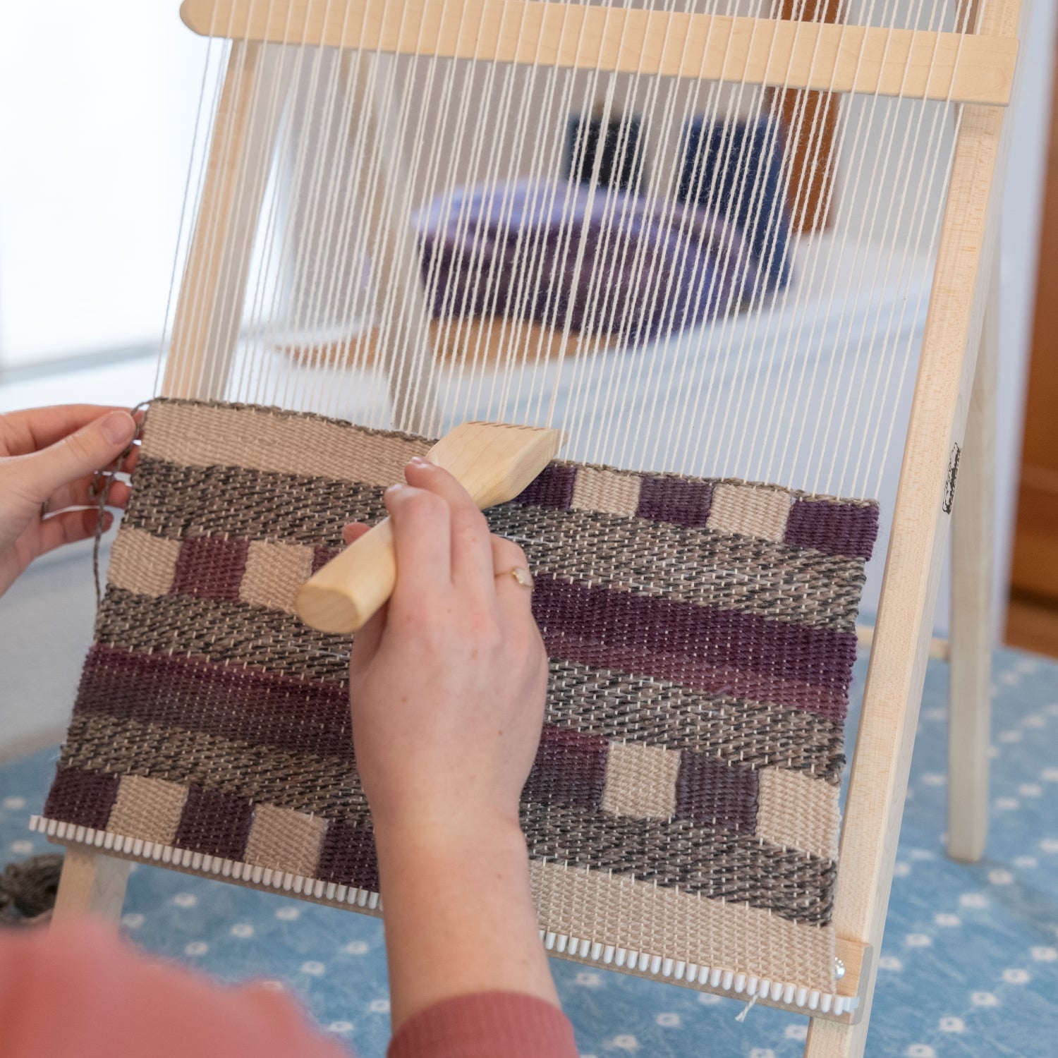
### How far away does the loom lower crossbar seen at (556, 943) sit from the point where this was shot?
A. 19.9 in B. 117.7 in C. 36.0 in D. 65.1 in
C. 36.0 in

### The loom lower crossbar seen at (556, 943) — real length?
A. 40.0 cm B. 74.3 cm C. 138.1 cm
A. 40.0 cm

